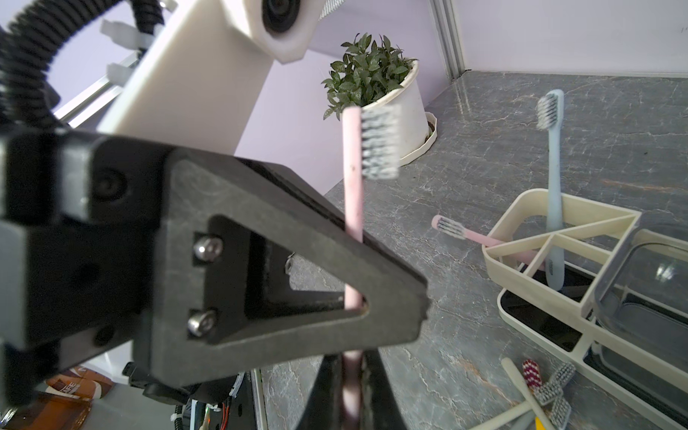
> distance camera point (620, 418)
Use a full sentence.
The distance from the camera to point (620, 418) is 7.5 inches.
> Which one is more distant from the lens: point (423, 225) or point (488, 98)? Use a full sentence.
Given point (423, 225) and point (488, 98), the farther one from the lens is point (488, 98).
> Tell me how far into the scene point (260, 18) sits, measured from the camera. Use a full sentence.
Looking through the camera, point (260, 18) is about 2.7 inches away.
